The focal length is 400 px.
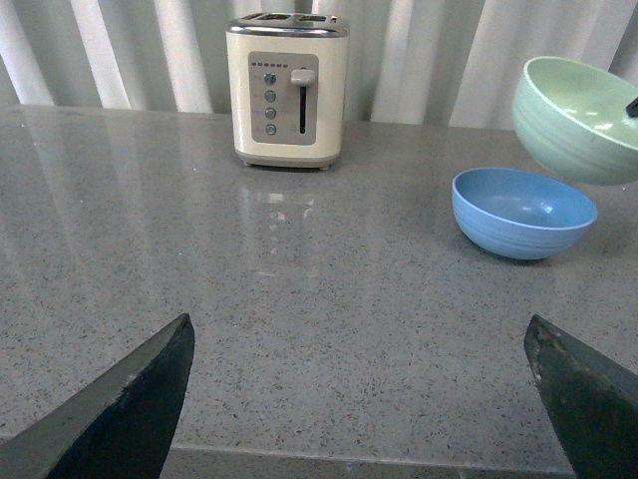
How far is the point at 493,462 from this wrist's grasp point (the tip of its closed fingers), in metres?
0.181

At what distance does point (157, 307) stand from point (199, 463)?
137mm

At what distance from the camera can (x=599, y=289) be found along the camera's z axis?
1.180ft

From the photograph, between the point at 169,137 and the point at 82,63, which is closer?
the point at 169,137

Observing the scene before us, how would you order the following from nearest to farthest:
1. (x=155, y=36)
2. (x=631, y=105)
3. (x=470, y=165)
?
(x=631, y=105)
(x=470, y=165)
(x=155, y=36)

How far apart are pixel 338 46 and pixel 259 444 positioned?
0.430 metres

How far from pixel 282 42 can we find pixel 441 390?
0.404 metres

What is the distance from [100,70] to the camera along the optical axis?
0.761 meters

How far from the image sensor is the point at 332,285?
1.146 feet

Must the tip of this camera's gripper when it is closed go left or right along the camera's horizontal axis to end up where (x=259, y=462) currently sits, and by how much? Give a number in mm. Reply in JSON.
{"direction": "left", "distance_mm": 42}

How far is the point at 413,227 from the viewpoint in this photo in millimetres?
441

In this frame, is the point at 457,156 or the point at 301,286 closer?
the point at 301,286

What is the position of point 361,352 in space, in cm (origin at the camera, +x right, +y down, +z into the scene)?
(3.1, 7.7, 28.6)

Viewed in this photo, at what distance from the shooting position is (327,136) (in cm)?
52.5

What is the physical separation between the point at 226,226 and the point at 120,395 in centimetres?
36.8

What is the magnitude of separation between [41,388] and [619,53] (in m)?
0.967

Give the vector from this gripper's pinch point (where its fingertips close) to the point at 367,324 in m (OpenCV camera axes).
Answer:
(0.029, 0.041, 0.209)

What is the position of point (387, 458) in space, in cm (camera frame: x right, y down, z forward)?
(3.9, 12.0, 22.2)

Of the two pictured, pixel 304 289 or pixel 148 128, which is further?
pixel 148 128

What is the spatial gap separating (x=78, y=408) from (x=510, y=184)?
1.540ft

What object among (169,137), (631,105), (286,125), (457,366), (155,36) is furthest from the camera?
(155,36)

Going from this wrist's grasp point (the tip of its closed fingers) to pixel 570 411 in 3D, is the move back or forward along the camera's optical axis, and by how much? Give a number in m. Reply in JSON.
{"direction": "back", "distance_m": 0.017}

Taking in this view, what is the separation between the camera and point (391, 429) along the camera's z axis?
237 millimetres

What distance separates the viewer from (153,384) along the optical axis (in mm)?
79

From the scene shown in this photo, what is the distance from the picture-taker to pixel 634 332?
315 millimetres

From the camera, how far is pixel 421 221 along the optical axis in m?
0.455

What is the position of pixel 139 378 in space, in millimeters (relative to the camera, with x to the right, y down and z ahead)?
(-34, 25, 74)
